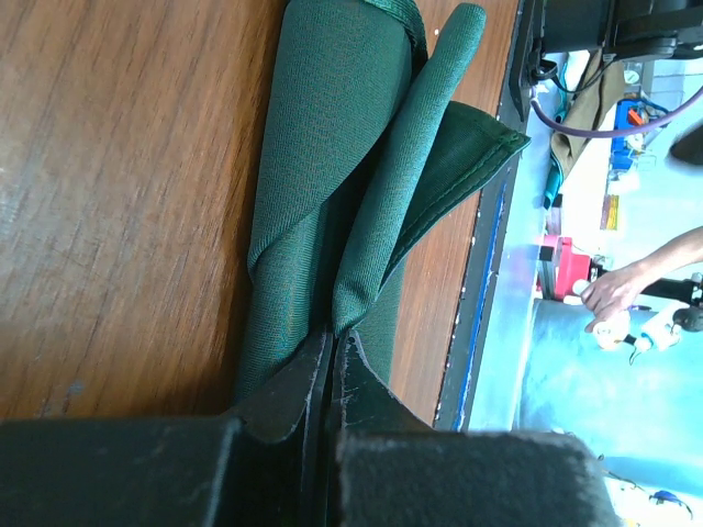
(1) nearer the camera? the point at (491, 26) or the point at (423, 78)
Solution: point at (423, 78)
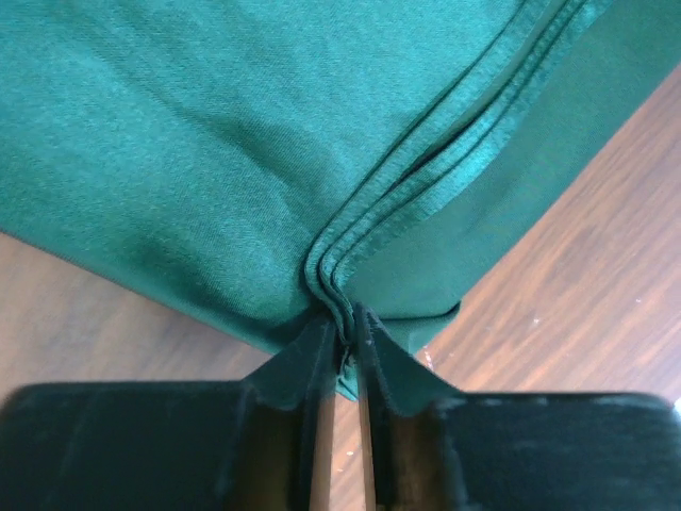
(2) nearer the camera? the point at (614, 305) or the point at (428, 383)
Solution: point at (428, 383)
